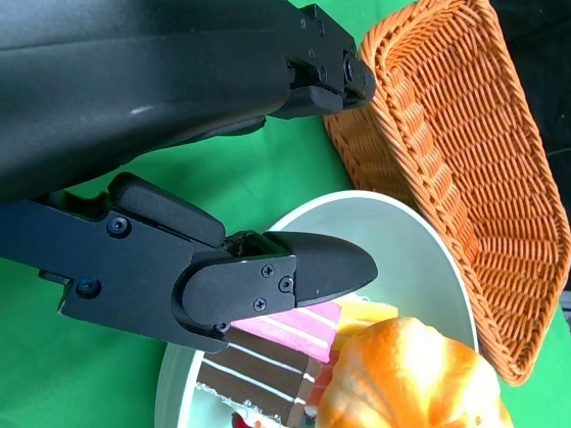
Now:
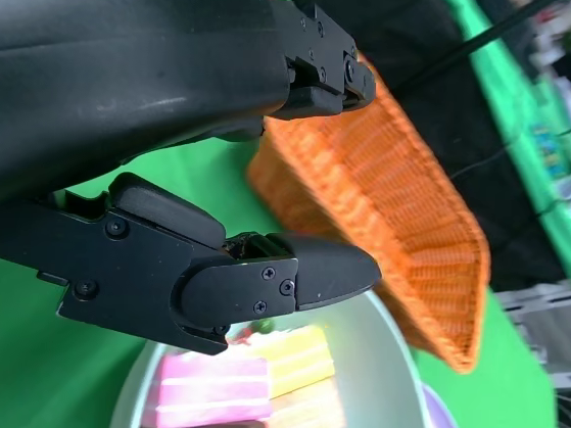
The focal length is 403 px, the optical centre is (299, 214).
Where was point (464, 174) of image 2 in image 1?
[559, 154]
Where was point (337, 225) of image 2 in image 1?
[416, 198]
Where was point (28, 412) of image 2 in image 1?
[55, 329]
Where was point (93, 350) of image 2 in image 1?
hidden
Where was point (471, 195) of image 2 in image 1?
[560, 181]
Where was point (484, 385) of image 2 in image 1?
[523, 389]
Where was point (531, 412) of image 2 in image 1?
[565, 425]
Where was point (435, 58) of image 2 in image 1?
[567, 12]
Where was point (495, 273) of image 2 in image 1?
hidden
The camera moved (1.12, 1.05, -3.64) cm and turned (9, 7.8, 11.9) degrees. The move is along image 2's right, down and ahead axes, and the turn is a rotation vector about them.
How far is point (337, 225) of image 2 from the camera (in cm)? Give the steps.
Same point in image 1: (416, 198)
Lens distortion: small
With the camera's turn undone = (416, 198) rotated by (-9, -7.8, -11.9) degrees = (360, 243)
Shift in x = 360 - 337 = 23 px
Pixels from centre = 360 - 299 = 61 px
Depth = (focal length * move right - pixels from centre * move ahead) / shift = (403 * 1.12 - 61 * (-3.64)) / 23 = (451.36 - (-222.04)) / 23 = 673.4 / 23 = 29.3 cm
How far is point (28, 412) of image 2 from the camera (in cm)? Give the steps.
Same point in image 1: (55, 329)
Lens distortion: small
With the camera's turn undone = (55, 329) rotated by (-9, -7.8, -11.9) degrees = (-7, 481)
Shift in y = 481 - 412 = 69 px
Pixels from centre = 481 - 214 = 267 px
Depth = (focal length * move down - pixels from centre * move ahead) / shift = (403 * 1.05 - 267 * (-3.64)) / 69 = (423.15 - (-971.88)) / 69 = 1395.03 / 69 = 20.2 cm
